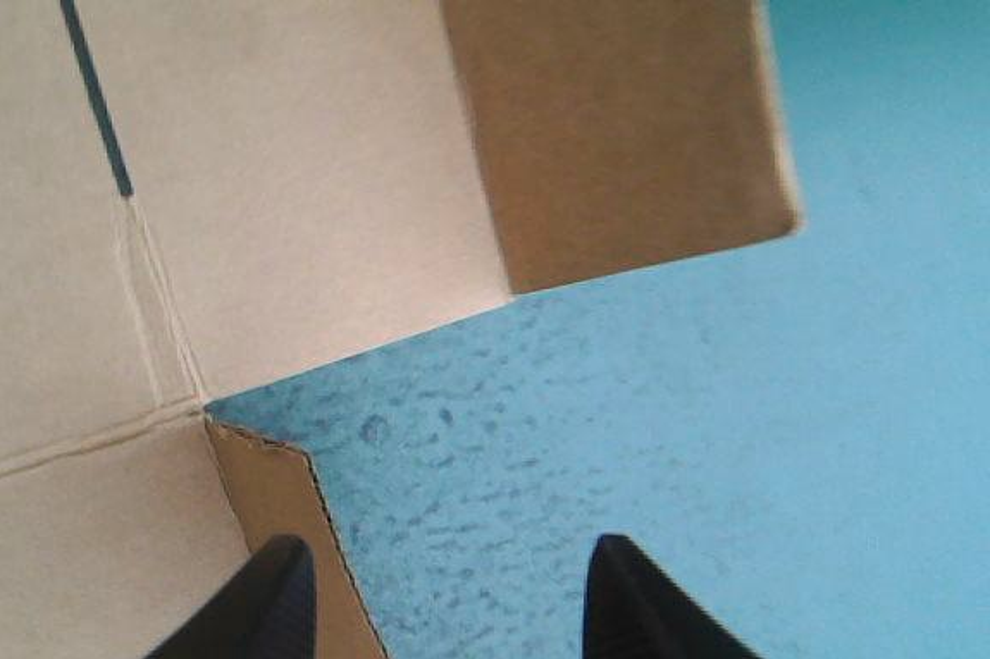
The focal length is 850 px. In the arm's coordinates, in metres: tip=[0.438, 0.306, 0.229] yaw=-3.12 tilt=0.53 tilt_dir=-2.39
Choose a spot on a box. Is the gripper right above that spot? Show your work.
Box: at (166, 207)
Where the gripper would land: (293, 497)
Error right in the picture ≈ -0.024 m
Error up in the picture ≈ 0.074 m
Picture right, in the arm's axes = (cos(yaw), sin(yaw)) = (cos(-3.12), sin(-3.12)) = (-1.000, -0.022)
Picture up, in the arm's axes = (-sin(yaw), cos(yaw)) = (0.022, -1.000)
Move = error right × picture right + error up × picture up = -0.024 × (-1.000, -0.022) + 0.074 × (0.022, -1.000) = (0.026, -0.073) m
New position = tip + move = (0.438, 0.306) + (0.026, -0.073) = (0.464, 0.233) m
Distance to move = √(0.026² + (-0.073)²) = 0.077 m
Lined up (within 0.02 m)? 0.077 ≥ 0.02, so no
